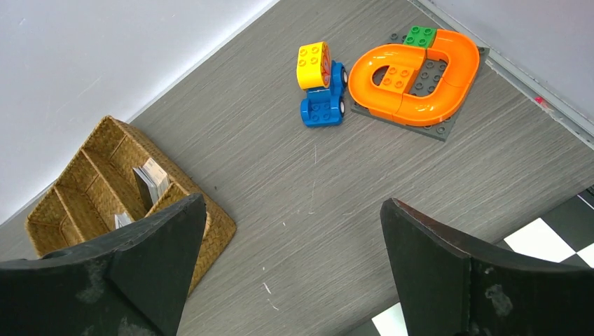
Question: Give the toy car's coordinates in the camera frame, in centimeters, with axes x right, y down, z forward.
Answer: (3.0, -11.5, 37.7)

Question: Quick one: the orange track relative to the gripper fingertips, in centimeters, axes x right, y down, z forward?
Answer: (13.4, -8.6, 20.7)

